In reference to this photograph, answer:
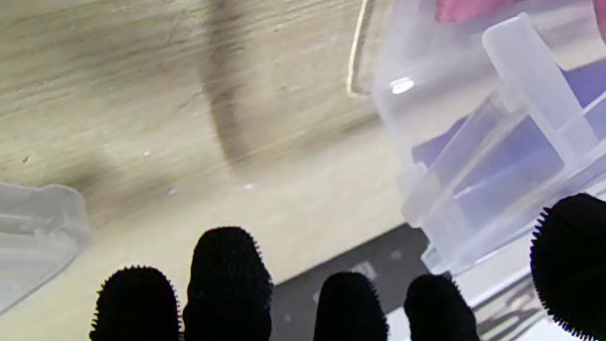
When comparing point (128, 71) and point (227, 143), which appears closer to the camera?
point (128, 71)

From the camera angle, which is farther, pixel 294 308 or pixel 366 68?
pixel 294 308

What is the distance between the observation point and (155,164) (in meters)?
0.175

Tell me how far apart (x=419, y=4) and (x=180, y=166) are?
3.52 inches

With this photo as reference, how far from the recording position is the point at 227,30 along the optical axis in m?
0.132

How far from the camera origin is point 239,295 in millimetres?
123

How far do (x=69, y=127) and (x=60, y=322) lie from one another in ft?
0.550

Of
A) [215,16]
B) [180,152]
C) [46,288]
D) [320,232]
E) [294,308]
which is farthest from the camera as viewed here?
[294,308]

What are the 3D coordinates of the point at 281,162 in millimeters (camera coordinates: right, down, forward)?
(-7, -3, 218)

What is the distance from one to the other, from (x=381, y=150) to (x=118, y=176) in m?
0.129

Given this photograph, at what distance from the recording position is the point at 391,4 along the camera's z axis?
150 mm

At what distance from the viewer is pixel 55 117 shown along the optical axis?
0.441 feet

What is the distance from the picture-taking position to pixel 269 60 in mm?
150

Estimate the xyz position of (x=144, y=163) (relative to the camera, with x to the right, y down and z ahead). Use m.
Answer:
(-0.045, -0.001, 0.171)

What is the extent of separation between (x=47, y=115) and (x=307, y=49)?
63mm

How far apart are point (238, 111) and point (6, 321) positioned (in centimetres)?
14.6

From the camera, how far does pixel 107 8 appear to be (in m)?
0.112

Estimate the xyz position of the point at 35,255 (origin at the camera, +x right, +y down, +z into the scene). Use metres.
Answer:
(-0.071, 0.024, 0.162)

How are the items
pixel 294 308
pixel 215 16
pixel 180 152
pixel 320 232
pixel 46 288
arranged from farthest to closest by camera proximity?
pixel 294 308 → pixel 320 232 → pixel 46 288 → pixel 180 152 → pixel 215 16

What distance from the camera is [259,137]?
18.9 centimetres

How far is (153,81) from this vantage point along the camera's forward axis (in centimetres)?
13.8

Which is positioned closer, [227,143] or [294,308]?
[227,143]
